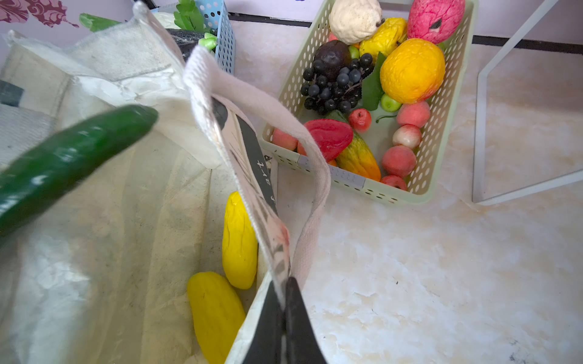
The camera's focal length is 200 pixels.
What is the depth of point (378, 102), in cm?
32.2
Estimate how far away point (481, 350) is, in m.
0.222
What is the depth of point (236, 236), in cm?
26.6
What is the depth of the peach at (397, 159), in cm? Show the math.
Real size ~ 3.9 cm
Opposite edges: (388, 150), (410, 172)
Apparent size = sqrt((410 - 388)**2 + (172 - 150)**2) = 31 px
Distance = focal length * real size / apparent size = 200 * 3.9 / 31 = 25.2 cm
